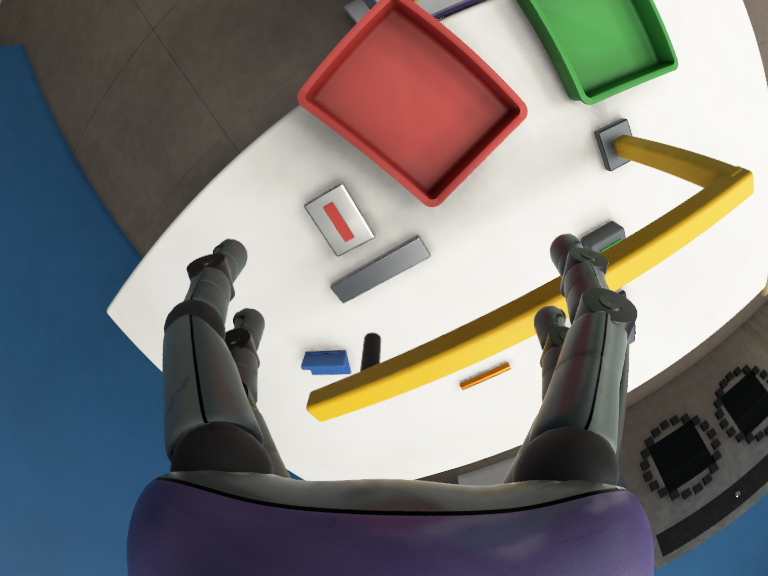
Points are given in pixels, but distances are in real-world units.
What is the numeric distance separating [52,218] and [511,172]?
158.3 centimetres

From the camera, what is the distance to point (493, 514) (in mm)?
28

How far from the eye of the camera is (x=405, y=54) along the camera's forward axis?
0.240 meters

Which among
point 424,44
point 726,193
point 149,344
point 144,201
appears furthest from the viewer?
point 144,201

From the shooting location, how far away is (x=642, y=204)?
0.301 m

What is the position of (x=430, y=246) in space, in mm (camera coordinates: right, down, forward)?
(52, -46, 346)

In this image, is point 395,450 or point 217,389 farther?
point 395,450

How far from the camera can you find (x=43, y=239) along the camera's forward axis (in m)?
0.704

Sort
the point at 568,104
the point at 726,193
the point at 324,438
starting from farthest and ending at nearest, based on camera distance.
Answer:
the point at 324,438
the point at 568,104
the point at 726,193

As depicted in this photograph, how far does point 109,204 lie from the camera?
1.045 m

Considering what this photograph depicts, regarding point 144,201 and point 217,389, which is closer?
point 217,389

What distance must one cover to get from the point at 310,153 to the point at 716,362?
111.36 inches

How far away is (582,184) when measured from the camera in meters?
0.298

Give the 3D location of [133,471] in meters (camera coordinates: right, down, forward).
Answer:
(-0.885, 0.648, 0.728)

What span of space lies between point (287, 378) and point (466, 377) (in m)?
0.275

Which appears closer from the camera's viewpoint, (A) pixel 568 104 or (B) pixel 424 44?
(B) pixel 424 44

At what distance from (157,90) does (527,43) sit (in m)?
1.277

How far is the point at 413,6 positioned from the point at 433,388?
481 millimetres

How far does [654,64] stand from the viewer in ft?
0.668

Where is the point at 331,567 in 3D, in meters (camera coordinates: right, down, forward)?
(-0.005, 0.026, 0.021)

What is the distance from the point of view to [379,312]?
0.393 metres

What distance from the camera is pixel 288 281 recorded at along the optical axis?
0.374 m

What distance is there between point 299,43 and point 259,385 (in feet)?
3.276
